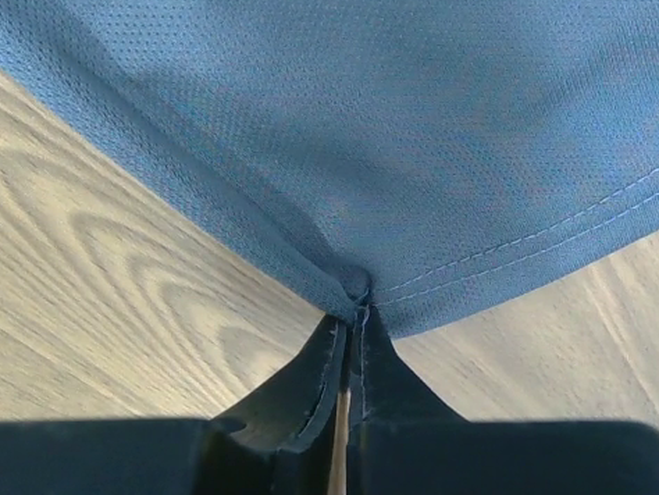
Q1. Camera-to-pixel (67, 313) range?
A1. 14.9 centimetres

Q2. From the camera's point of view, is pixel (153, 359) more than 10 centimetres away? Answer yes or no.
A2. yes

Q3. Taking depth into account, what's the distance between pixel (412, 334) and pixel (153, 359)?
A3. 7.3 centimetres

Q4. Pixel (412, 334) — depth?
A4. 15.3 centimetres

Q5. Straight-line distance, pixel (125, 110) to pixel (216, 277)?
A5. 4.7 centimetres

Q6. distance camera pixel (53, 231)
A6. 13.3 centimetres

Q7. I'm wondering how far pixel (53, 231) is from pixel (193, 223).
A7. 3.4 centimetres

Q8. Estimate how far from the lens pixel (216, 277) is.
A8. 14.2 centimetres

